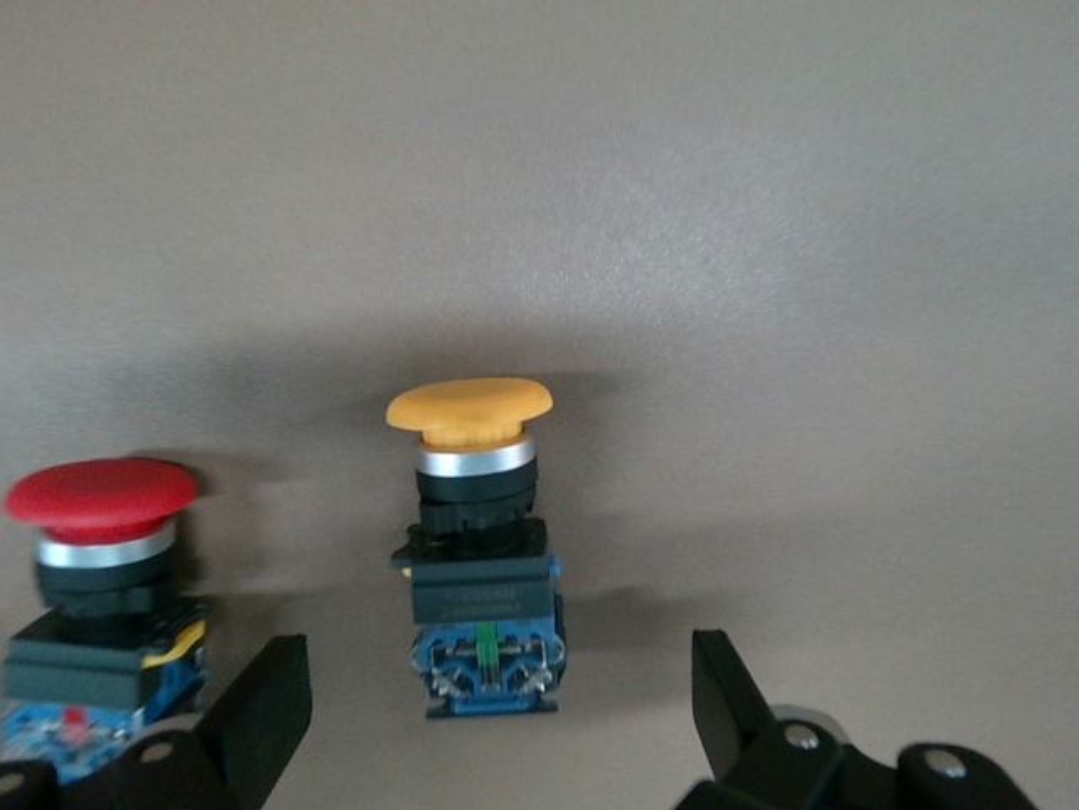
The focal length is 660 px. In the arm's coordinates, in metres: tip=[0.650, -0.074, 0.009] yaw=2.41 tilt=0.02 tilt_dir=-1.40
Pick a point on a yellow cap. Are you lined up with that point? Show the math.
Yellow cap: pixel (477, 412)
Spot straight below the gripper: (500, 645)
Gap right in the picture ≈ -0.003 m
Gap up in the picture ≈ 0.060 m
Picture right, in the arm's axes = (cos(yaw), sin(yaw)) = (cos(2.41), sin(2.41)) = (-0.744, 0.668)
Picture up, in the arm's axes = (-sin(yaw), cos(yaw)) = (-0.668, -0.744)
Move = gap right · picture right + gap up · picture up = -0.003 · (-0.744, 0.668) + 0.060 · (-0.668, -0.744) = (-0.038, -0.047) m
Goal = tip + move = (0.650, -0.074) + (-0.038, -0.047) = (0.612, -0.121) m
Length of the move = √((-0.038)² + (-0.047)²) = 0.060 m
Lined up (within 0.02 m)? 0.060 ≥ 0.02, so no
